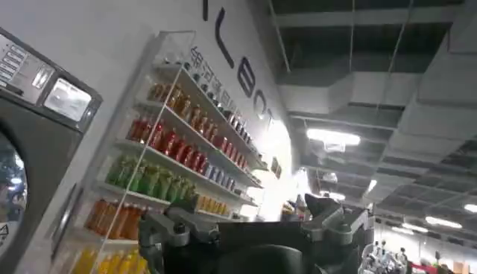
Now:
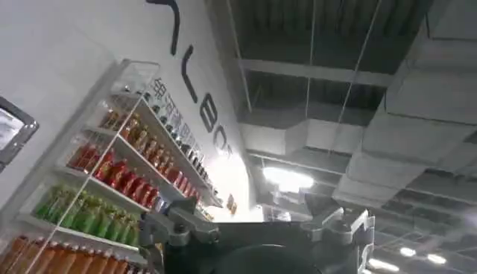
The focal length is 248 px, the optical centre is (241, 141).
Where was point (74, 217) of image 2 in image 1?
[138, 182]
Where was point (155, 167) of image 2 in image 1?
[201, 134]
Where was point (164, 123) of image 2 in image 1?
[205, 91]
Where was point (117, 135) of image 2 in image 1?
[164, 106]
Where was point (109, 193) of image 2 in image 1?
[165, 161]
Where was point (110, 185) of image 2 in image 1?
[164, 153]
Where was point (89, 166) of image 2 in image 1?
[144, 137]
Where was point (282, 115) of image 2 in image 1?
[323, 72]
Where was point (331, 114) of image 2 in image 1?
[379, 64]
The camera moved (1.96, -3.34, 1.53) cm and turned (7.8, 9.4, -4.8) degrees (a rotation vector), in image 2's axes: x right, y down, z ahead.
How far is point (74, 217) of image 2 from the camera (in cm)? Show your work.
In image 1: (138, 182)
Lens distortion: small
With the camera's turn undone = (138, 182) rotated by (-7.8, -9.4, 4.8) degrees = (77, 211)
Shift in y = 211 − 217 = -6 px, too small to triangulate
Depth by eye ≈ 152.9 cm
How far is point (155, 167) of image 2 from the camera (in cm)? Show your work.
In image 1: (201, 134)
Lens distortion: small
With the camera's turn undone = (201, 134) rotated by (-7.8, -9.4, 4.8) degrees = (157, 163)
Shift in y = 163 − 167 = -4 px, too small to triangulate
Depth by eye ≈ 208.0 cm
